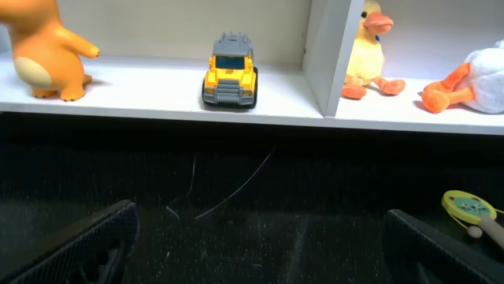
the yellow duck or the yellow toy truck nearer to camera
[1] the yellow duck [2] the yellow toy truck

[2] the yellow toy truck

